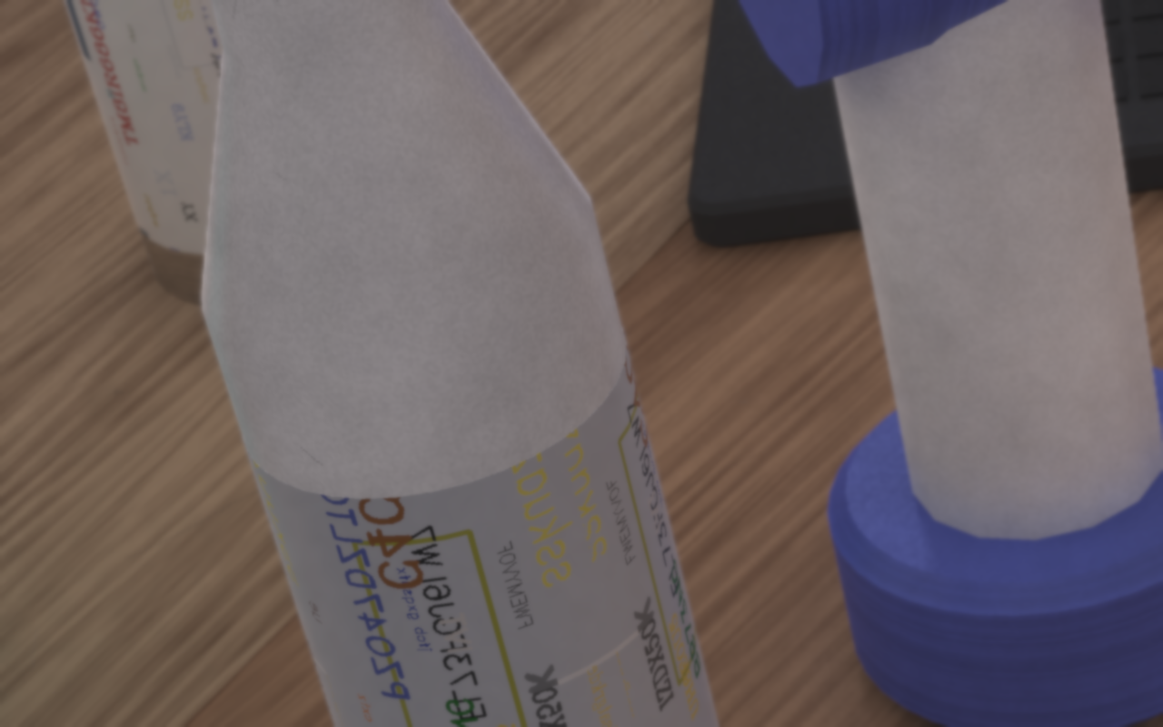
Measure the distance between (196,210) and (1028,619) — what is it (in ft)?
0.876

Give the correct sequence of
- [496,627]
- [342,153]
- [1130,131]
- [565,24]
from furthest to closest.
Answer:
[565,24], [1130,131], [496,627], [342,153]

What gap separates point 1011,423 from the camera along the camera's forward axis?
0.557 meters

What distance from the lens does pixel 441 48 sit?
461mm

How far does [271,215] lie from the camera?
18.22 inches

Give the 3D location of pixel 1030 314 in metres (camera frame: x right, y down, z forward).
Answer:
(0.075, -0.008, 0.546)

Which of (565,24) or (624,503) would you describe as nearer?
(624,503)

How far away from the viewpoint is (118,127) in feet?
2.478

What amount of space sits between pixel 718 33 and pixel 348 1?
14.45 inches

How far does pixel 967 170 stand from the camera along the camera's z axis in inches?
20.91

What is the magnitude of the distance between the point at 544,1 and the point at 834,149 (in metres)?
0.149

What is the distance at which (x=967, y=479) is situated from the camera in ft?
1.861

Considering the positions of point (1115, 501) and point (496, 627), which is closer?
point (496, 627)

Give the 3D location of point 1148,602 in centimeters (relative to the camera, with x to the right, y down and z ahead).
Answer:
(9.6, 4.1, 56.0)

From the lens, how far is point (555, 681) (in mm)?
495

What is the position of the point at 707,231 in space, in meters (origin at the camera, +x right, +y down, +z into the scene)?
(0.028, -0.030, 0.742)

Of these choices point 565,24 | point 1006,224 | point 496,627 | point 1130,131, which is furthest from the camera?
point 565,24

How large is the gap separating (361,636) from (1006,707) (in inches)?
5.24

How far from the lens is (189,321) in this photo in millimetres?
768

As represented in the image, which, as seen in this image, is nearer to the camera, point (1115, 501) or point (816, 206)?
point (1115, 501)

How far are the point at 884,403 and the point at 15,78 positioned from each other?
323 mm

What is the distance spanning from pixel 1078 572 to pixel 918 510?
0.119ft

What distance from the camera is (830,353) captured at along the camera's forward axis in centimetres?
69.9
